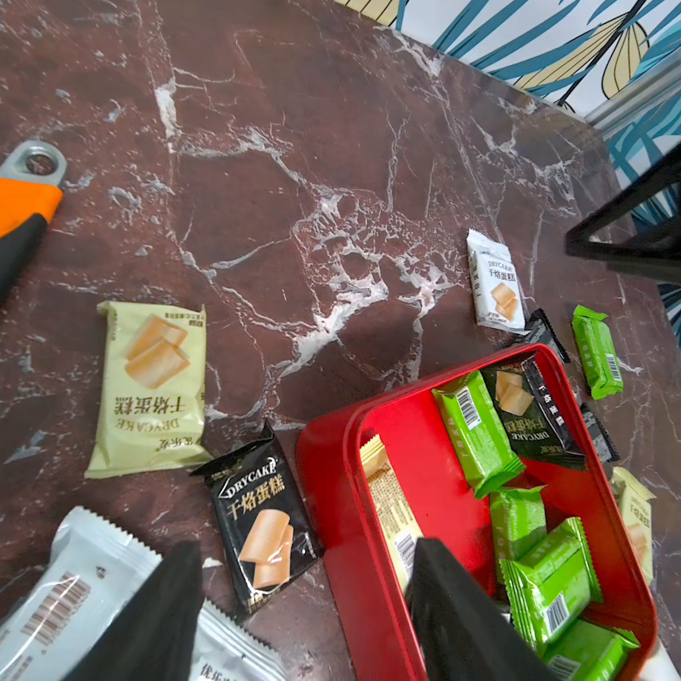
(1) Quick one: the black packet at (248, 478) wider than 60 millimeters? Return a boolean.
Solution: false
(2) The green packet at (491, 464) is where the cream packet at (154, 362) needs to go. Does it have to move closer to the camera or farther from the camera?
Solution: farther
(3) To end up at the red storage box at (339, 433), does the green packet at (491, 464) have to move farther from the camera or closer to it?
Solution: closer
